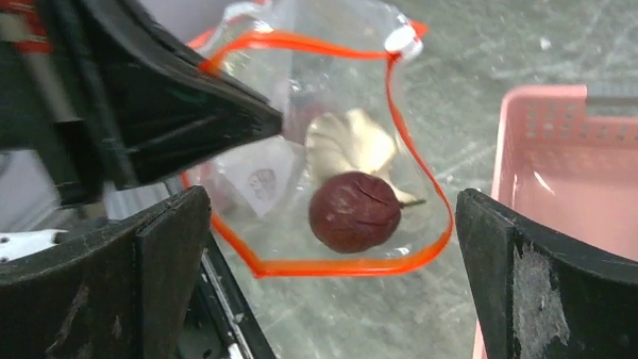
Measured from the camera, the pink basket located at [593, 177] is 380 millimetres away.
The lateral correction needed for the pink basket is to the right.
